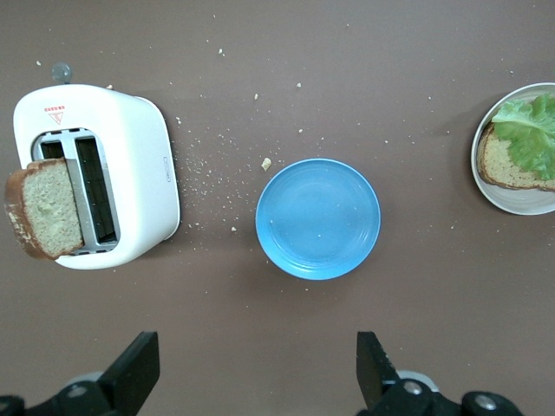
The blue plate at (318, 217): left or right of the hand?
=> For the blue plate, it's right.
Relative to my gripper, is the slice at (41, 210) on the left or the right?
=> Left, judging by the image.
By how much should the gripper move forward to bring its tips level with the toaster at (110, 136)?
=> Around 23.1 cm to go.
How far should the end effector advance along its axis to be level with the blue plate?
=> 39.2 cm along the approach axis.
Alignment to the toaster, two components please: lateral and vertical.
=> Shift 18.5 cm to the left and 12.9 cm up.
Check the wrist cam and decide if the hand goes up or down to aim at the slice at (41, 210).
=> Up, toward the slice at (41, 210).
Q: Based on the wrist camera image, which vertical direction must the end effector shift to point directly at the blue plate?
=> Move the hand up.
